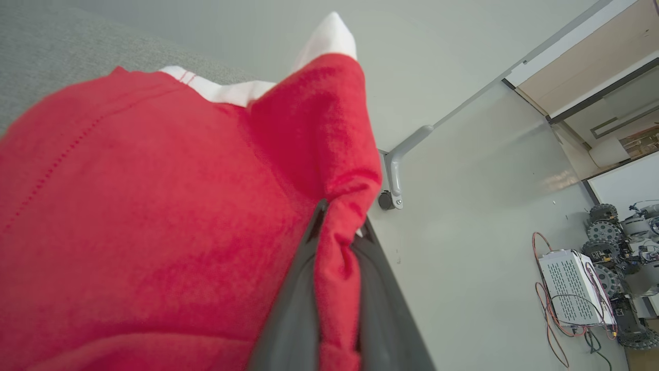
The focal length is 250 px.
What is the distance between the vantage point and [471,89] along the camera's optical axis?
0.631 metres

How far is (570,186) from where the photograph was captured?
7.478 ft

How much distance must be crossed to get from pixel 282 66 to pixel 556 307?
1524 mm

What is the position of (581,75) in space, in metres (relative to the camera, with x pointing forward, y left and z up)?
(2.667, -2.772, 1.210)

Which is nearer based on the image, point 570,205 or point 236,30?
point 236,30

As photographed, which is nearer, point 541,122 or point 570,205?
point 570,205

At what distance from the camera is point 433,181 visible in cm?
115.1

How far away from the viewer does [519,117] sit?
241.9 centimetres

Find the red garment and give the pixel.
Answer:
(155,217)

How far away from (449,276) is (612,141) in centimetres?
389.3

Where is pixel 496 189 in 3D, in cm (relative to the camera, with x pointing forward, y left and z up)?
(143.1, -94.7, -2.7)

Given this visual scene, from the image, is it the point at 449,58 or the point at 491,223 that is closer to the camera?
the point at 449,58

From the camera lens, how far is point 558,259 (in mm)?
1178

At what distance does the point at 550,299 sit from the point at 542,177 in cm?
116.5

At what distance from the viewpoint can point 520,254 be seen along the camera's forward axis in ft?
4.098

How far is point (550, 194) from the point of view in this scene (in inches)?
73.84

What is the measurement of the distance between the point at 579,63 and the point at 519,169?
187.8 cm

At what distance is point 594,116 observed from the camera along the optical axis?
10.050ft
